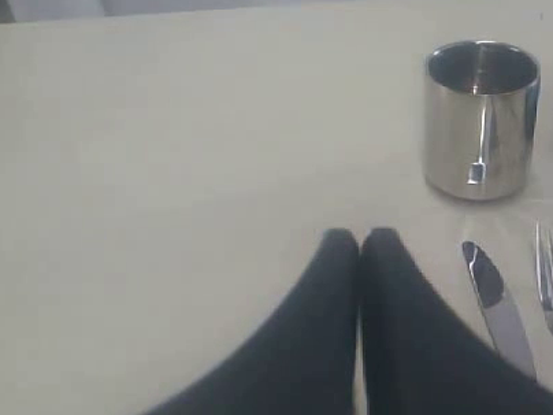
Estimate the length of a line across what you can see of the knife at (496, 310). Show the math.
True span ≈ 1.8 cm
Edges: (482, 316), (514, 304)
Span in pixels = √((514 - 482)² + (316 - 304)²) = 34 px
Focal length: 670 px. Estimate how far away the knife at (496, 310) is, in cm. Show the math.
Depth = focal length · true span / span in pixels = 670 · 1.8 / 34 = 35.5 cm
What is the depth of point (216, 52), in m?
0.62
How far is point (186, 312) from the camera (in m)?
0.35
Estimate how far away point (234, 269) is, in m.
0.38
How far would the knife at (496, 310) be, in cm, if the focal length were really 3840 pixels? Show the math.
Depth = focal length · true span / span in pixels = 3840 · 1.8 / 34 = 203.3 cm
